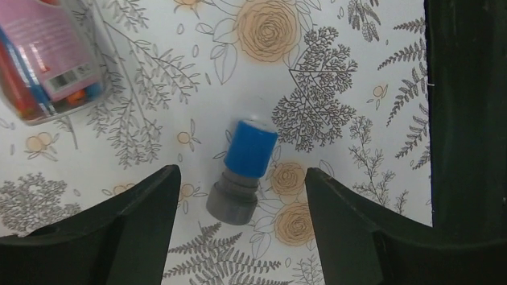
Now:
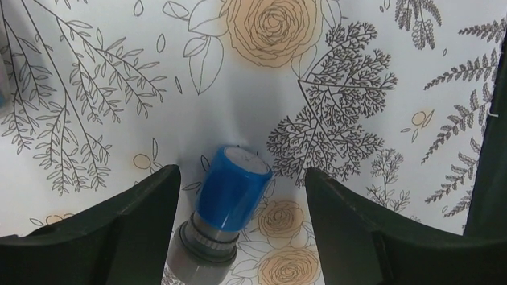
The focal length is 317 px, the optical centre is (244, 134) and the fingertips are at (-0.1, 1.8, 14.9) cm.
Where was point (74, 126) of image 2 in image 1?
[137, 114]
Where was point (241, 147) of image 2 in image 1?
[254, 121]
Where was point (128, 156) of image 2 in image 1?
[174, 134]
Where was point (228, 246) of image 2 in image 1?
[252, 191]
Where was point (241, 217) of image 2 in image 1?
[259, 166]
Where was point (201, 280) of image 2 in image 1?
[234, 217]
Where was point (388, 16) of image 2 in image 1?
[344, 21]
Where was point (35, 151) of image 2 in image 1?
[108, 135]
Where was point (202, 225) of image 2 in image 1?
[232, 176]
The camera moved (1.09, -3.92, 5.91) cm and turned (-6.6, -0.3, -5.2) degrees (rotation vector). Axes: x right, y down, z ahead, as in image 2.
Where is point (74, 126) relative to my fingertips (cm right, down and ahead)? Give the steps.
In image 1: (137, 114)
Lens distortion: small
Corrected for the turn = (137, 114) rotated by (6.6, 0.3, 5.2) degrees = (141, 67)
Parallax in x = 141 − 74 = 67 px
Pixels from centre = 141 − 244 = -103 px
Depth = (focal length × move right − pixels from centre × move ahead) / parallax = (317 × 1.09 − (-103) × 5.91) / 67 = (345.53 − (-608.73)) / 67 = 954.26 / 67 = 14.2 cm
Right of the camera = (x − centre x) × depth / focal length = (74 − 244) × 14.2 / 317 = -7.6 cm
Down from the camera = (y − centre y) × depth / focal length = (126 − 134) × 14.2 / 317 = -0.4 cm
From the fingertips = (right, down, depth) − fingertips = (-7.6, -0.4, 14.2) − (-0.1, 1.8, 14.9) = (-7.5, -2.2, -0.7) cm
If I closed now, would that point be between the fingertips? no
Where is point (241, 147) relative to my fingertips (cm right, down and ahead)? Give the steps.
In image 1: (254, 121)
Lens distortion: small
Corrected for the turn = (254, 121) rotated by (6.6, 0.3, 5.2) degrees = (259, 85)
Parallax in y = 85 − 147 = -62 px
Pixels from centre = 85 − 134 = -49 px
Depth = (focal length × move down − pixels from centre × move ahead) / parallax = (317 × (-3.92) − (-49) × 5.91) / (-62) = (-1242.64 − (-289.59)) / (-62) = -953.05 / (-62) = 15.4 cm
Right of the camera = (x − centre x) × depth / focal length = (241 − 244) × 15.4 / 317 = -0.1 cm
Down from the camera = (y − centre y) × depth / focal length = (147 − 134) × 15.4 / 317 = 0.6 cm
From the fingertips = (right, down, depth) − fingertips = (-0.1, 0.6, 15.4) − (-0.1, 1.8, 14.9) = (0.0, -1.2, 0.5) cm
If I closed now, would that point be between the fingertips? maybe
